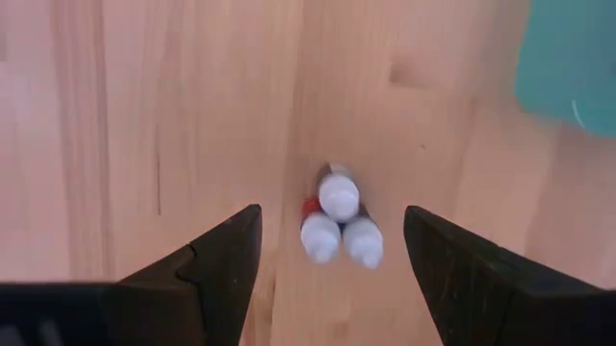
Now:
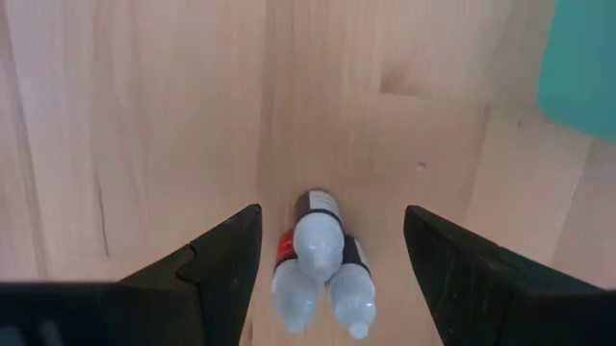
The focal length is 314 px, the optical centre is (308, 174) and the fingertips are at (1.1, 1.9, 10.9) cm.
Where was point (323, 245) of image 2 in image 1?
[343, 198]
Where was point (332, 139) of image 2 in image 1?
[350, 122]
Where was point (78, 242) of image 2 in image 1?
[136, 203]
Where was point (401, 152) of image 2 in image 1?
[405, 136]
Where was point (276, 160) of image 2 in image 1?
[304, 138]
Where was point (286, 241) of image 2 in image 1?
[309, 203]
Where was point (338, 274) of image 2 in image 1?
[353, 221]
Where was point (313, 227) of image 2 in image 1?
[335, 185]
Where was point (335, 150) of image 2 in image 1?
[352, 131]
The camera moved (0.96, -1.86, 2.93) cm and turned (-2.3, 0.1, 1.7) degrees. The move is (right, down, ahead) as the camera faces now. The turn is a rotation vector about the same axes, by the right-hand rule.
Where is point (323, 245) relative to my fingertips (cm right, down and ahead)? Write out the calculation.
Match in image 1: (343, 198)
Lens distortion: small
Without the rotation = (343, 198) rotated by (2.3, -0.1, -1.7) degrees = (343, 184)
Disparity in y = 184 - 245 = -61 px
Pixels from centre = 184 - 174 = 10 px
Depth = (focal length · move down - pixels from centre · move ahead) / disparity = (314 · (-1.86) - 10 · 2.93) / (-61) = (-584.04 - 29.3) / (-61) = -613.34 / (-61) = 10.1 cm
Right of the camera = (x - centre x) · depth / focal length = (323 - 308) · 10.1 / 314 = 0.5 cm
Down from the camera = (y - centre y) · depth / focal length = (245 - 174) · 10.1 / 314 = 2.3 cm
From the fingertips = (right, down, depth) - fingertips = (0.5, 2.3, 10.1) - (1.1, 1.9, 10.9) = (-0.6, 0.4, -0.8) cm
Between the fingers? yes
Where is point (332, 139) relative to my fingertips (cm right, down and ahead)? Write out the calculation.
Match in image 1: (350, 122)
Lens distortion: small
Without the rotation = (350, 122) rotated by (2.3, -0.1, -1.7) degrees = (348, 108)
Disparity in y = 108 - 139 = -31 px
Pixels from centre = 108 - 174 = -66 px
Depth = (focal length · move down - pixels from centre · move ahead) / disparity = (314 · (-1.86) - (-66) · 2.93) / (-31) = (-584.04 - (-193.38)) / (-31) = -390.66 / (-31) = 12.6 cm
Right of the camera = (x - centre x) · depth / focal length = (332 - 308) · 12.6 / 314 = 1.0 cm
Down from the camera = (y - centre y) · depth / focal length = (139 - 174) · 12.6 / 314 = -1.4 cm
From the fingertips = (right, down, depth) - fingertips = (1.0, -1.4, 12.6) - (1.1, 1.9, 10.9) = (-0.1, -3.3, 1.7) cm
Between the fingers? no
